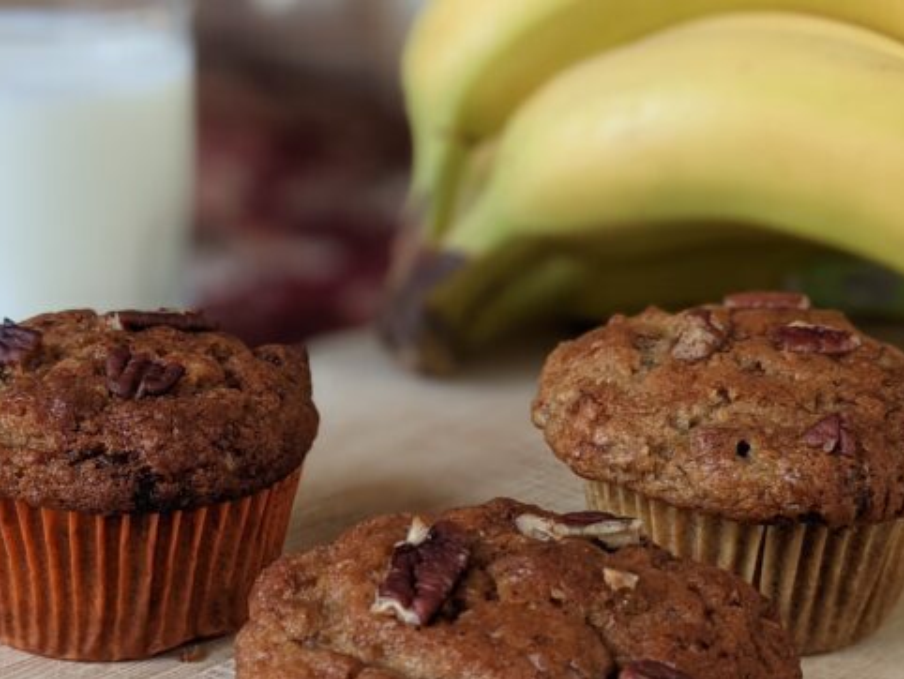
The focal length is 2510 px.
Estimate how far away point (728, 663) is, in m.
0.35
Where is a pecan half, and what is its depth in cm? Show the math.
Position in the image: (582, 528)
Edges: (514, 524), (642, 531)
Span in the image = sqrt((642 - 514)**2 + (531 - 524)**2) = 128 px
Actual span ~ 1.9 cm
Distance from the camera = focal length * actual span / span in the image = 2510 * 1.9 / 128 = 37.3 cm
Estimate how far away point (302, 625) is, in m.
0.35
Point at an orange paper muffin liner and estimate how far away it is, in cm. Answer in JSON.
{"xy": [111, 571], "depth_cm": 41.1}
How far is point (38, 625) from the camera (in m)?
0.42
